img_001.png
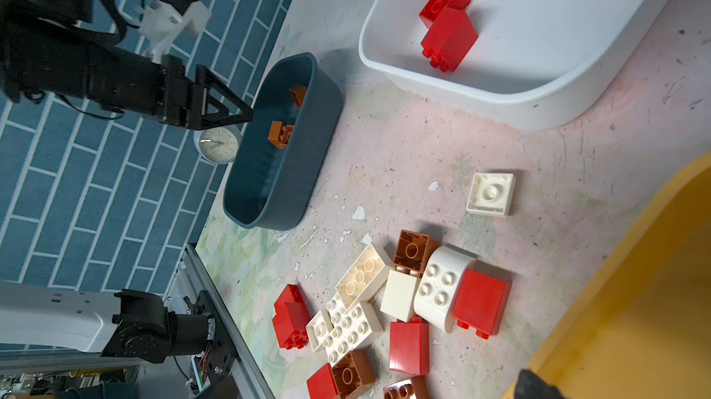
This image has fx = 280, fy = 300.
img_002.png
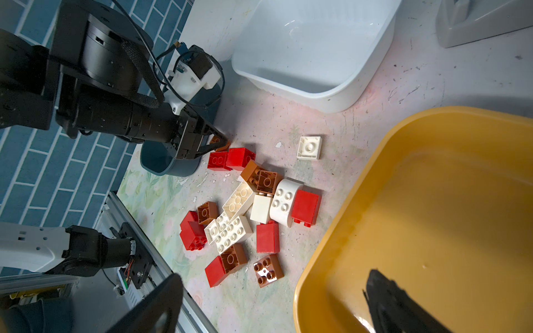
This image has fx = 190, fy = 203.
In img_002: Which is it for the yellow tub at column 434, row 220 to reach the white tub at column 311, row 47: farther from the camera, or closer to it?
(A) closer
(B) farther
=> B
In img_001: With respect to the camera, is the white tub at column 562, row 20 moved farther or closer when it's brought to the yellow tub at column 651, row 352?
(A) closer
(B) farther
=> A
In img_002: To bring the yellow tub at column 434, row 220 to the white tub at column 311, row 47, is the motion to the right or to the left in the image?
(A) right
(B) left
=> B
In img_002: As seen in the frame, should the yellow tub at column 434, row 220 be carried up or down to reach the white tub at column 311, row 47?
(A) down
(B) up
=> B
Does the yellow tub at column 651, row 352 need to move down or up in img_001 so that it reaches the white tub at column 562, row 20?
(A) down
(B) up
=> B
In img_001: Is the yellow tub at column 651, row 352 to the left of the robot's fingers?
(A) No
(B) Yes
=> A
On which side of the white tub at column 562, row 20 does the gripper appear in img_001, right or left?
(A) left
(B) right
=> A
